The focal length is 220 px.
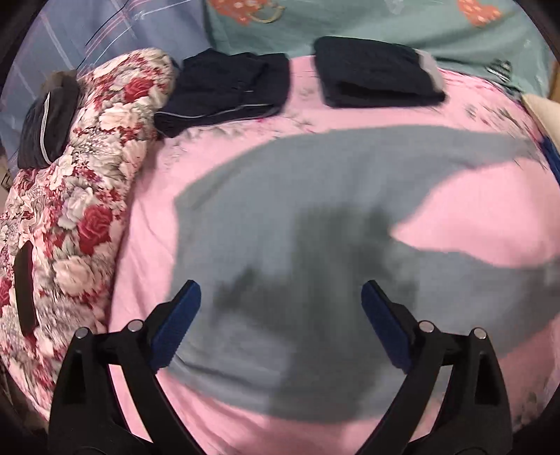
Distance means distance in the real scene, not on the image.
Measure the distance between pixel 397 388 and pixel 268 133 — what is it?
1.158ft

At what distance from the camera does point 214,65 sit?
0.34 metres

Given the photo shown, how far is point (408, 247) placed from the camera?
0.601 ft

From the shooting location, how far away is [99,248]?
0.22m

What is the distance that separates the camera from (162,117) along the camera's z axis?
1.069 feet

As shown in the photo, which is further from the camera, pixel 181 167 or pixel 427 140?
pixel 181 167

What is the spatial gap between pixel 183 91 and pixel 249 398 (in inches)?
19.93

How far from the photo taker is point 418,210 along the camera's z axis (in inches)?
8.09

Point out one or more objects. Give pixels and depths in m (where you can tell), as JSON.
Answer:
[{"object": "pink floral bed sheet", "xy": [472, 213]}, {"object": "grey soft-knit pants", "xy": [280, 217], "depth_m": 0.233}, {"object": "rose-patterned quilt", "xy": [77, 195]}]

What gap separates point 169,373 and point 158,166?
325 mm

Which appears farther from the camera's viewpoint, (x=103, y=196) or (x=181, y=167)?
(x=181, y=167)

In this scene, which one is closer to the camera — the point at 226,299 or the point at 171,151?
the point at 226,299

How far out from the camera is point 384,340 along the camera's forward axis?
81 millimetres

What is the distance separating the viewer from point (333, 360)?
0.499ft

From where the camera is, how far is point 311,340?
16.5 centimetres

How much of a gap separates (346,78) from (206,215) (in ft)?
0.89

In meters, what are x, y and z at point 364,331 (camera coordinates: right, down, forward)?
(0.073, 0.093, 0.159)

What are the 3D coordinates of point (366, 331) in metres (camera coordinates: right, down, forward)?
(0.076, 0.094, 0.159)
